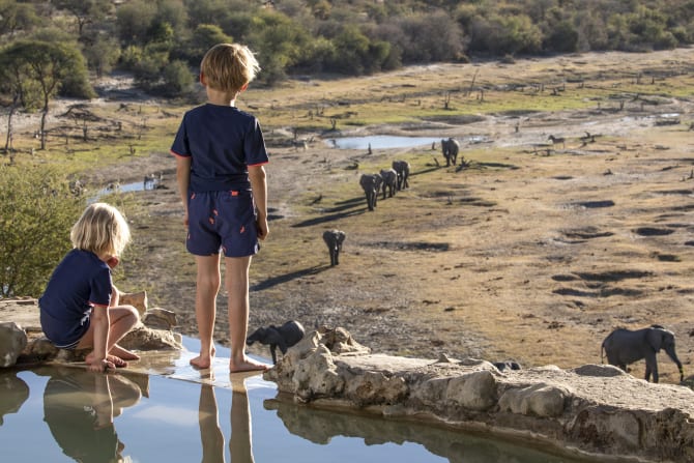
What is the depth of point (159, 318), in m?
9.727
